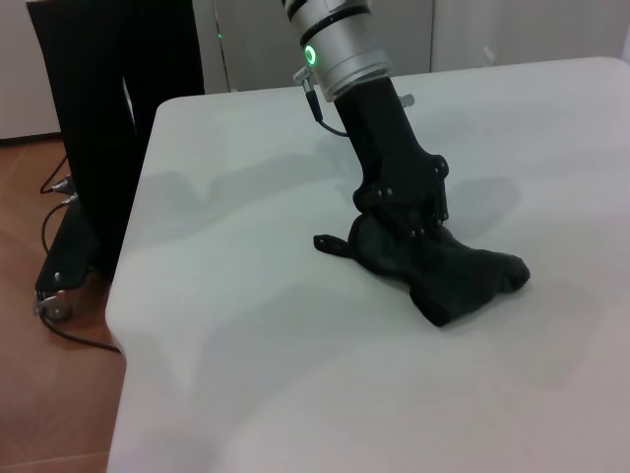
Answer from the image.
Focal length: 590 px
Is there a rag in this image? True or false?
true
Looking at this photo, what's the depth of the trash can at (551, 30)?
The camera can't see the trash can from here.
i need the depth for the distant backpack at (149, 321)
I don't see the distant backpack anywhere in the frame.
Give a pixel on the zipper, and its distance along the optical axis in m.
I don't see the zipper anywhere in the frame.
